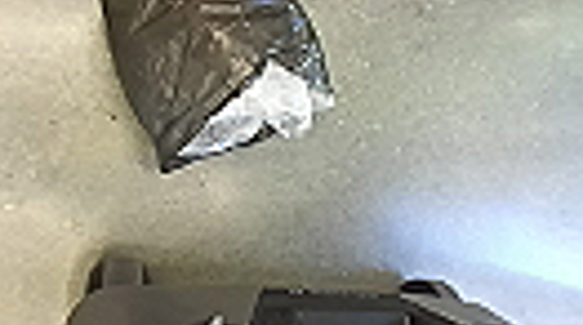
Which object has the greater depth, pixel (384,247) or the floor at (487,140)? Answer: It would be the floor at (487,140).
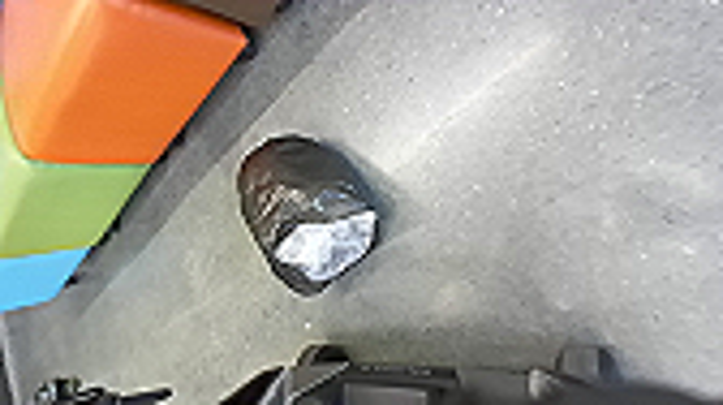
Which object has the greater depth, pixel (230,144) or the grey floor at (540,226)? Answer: It would be pixel (230,144).
